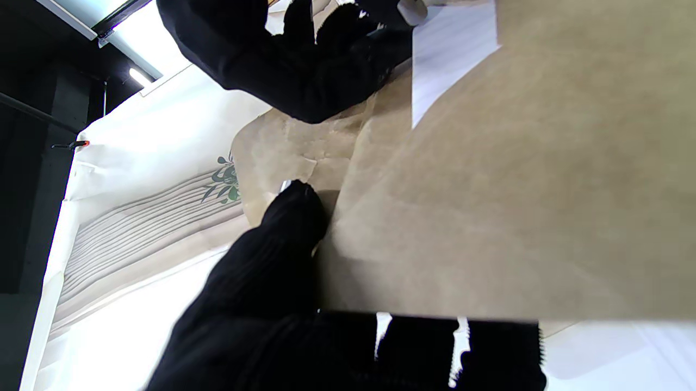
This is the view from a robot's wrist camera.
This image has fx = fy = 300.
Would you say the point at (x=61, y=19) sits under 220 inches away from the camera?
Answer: Yep.
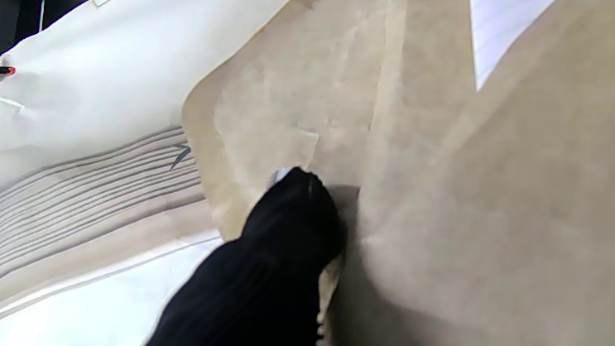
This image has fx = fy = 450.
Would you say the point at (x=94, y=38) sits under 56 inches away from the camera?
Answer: Yep.
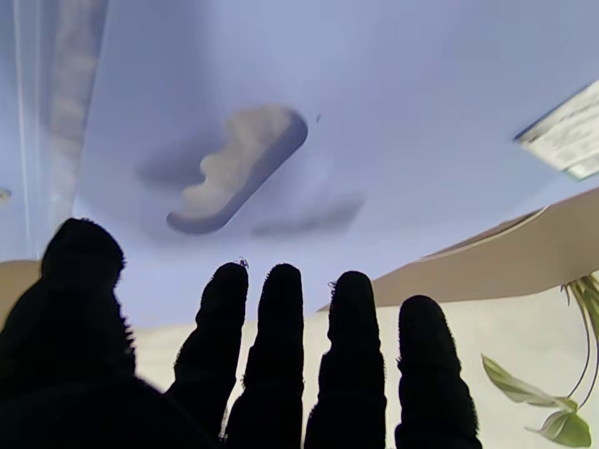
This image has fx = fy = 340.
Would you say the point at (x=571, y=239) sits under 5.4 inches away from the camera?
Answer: Nope.
